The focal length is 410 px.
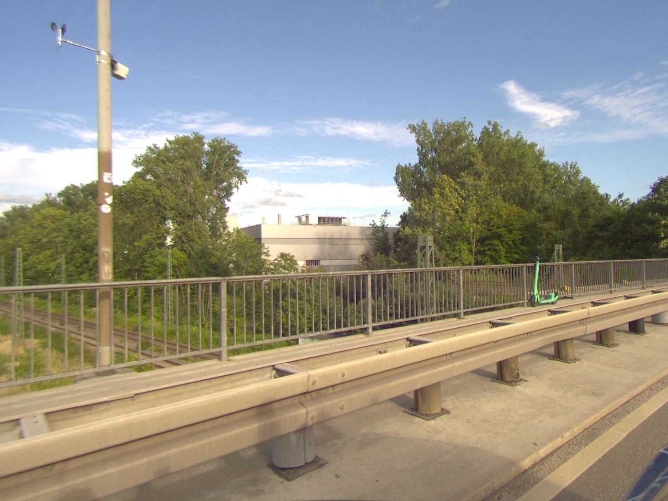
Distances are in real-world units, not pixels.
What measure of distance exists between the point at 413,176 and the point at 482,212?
3035 cm

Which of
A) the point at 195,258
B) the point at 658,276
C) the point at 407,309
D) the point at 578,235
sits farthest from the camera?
the point at 195,258

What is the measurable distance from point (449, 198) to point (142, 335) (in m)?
43.4

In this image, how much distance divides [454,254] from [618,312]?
43.8 meters

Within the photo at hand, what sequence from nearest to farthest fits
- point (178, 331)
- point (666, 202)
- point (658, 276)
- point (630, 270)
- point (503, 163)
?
1. point (630, 270)
2. point (658, 276)
3. point (666, 202)
4. point (178, 331)
5. point (503, 163)

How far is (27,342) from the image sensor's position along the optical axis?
46385 millimetres

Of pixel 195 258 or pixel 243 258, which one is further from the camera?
pixel 195 258

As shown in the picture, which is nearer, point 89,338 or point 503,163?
point 89,338

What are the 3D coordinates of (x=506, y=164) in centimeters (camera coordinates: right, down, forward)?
(2975, -1425, 7096)

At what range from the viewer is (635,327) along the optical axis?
680cm

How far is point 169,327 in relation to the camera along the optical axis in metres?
56.4

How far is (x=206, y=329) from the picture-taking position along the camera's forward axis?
56820mm

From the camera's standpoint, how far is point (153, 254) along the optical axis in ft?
248

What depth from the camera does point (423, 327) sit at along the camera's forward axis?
121ft

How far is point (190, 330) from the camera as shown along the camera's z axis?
5411 centimetres

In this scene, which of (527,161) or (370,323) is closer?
(370,323)

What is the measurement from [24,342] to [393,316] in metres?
40.5

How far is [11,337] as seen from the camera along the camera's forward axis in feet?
158

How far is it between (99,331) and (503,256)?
56.0m

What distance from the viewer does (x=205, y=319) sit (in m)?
66.8

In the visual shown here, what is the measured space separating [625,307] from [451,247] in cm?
4463

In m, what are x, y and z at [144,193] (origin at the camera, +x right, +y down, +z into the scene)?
(-35.12, -10.18, 77.24)

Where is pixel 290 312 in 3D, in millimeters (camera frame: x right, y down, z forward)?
(-4970, 6862, 48146)
